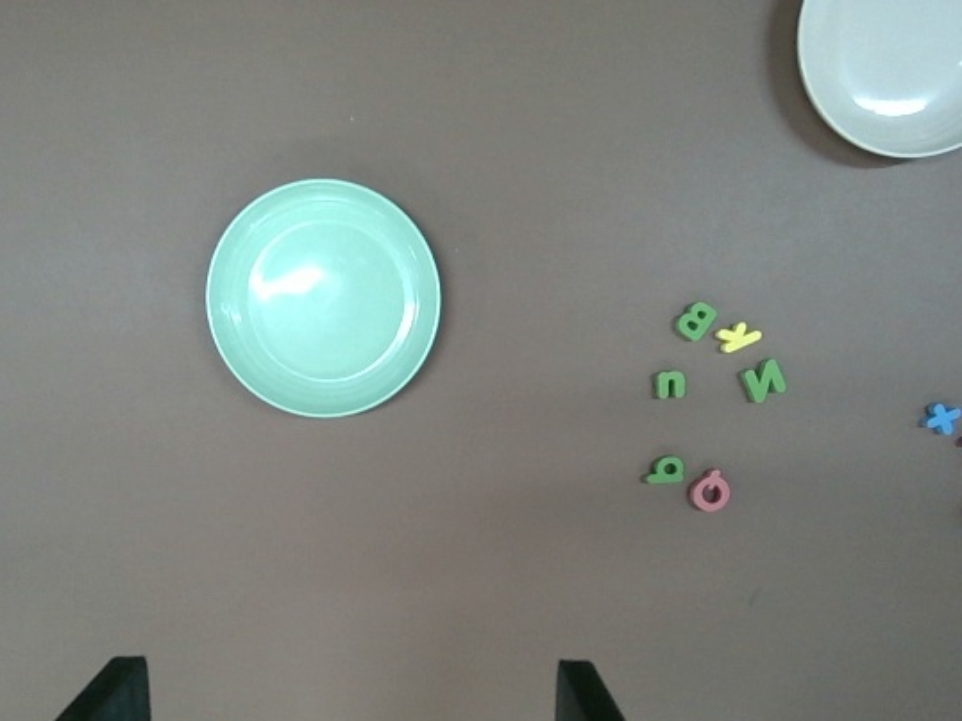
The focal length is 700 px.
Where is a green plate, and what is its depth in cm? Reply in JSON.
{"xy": [324, 294], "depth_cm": 60.9}
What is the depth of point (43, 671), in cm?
67.6
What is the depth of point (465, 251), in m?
0.605
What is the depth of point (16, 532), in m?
0.653
